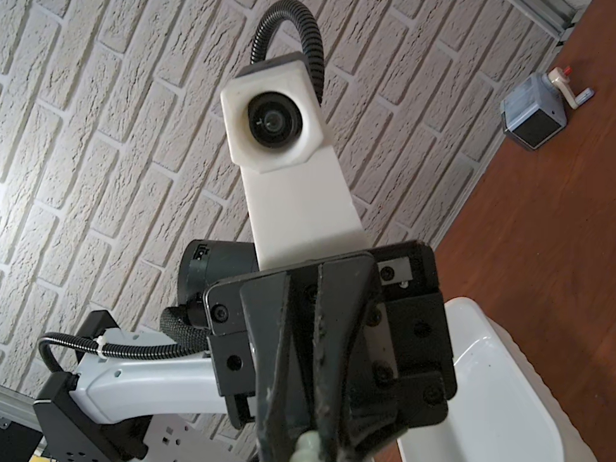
Question: Depth check: is pixel 195,368 in front of pixel 413,405 from the camera's point of view?
(A) Yes (B) No
Answer: B

Question: Give me the difference in range between pixel 135,221 and pixel 237,102, the first being farther.
(A) 55.9 cm (B) 103.9 cm
Answer: A

Question: Depth to pixel 604,352, please.
(A) 17.5 cm (B) 11.7 cm (C) 39.5 cm (D) 26.3 cm
Answer: C

Question: Pixel 195,368 is how far from pixel 604,352?
(A) 155.3 cm (B) 321.2 cm (C) 75.1 cm (D) 36.3 cm
Answer: D

Question: distance from pixel 413,405 to pixel 271,250?
(A) 33.4 cm (B) 16.4 cm (C) 3.9 cm (D) 8.1 cm
Answer: D

Question: Estimate the camera's range to pixel 271,250.
(A) 138.6 cm (B) 34.1 cm (C) 16.9 cm (D) 68.7 cm
Answer: C

